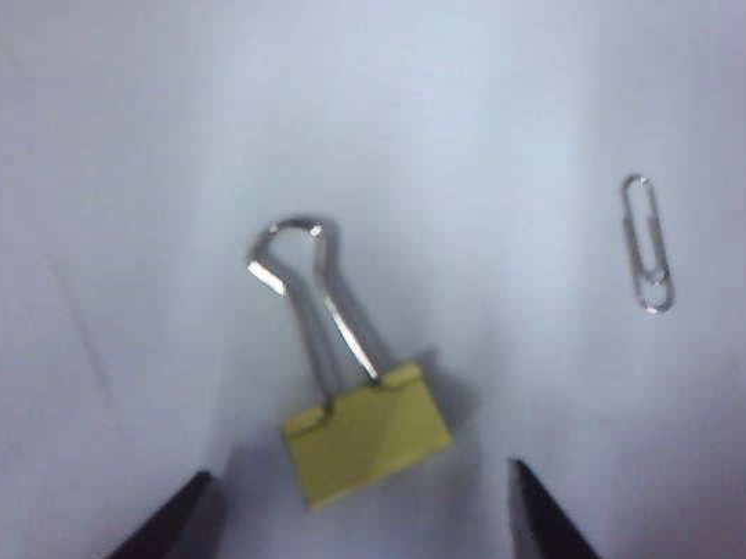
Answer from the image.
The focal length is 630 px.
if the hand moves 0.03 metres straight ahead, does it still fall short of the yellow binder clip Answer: no
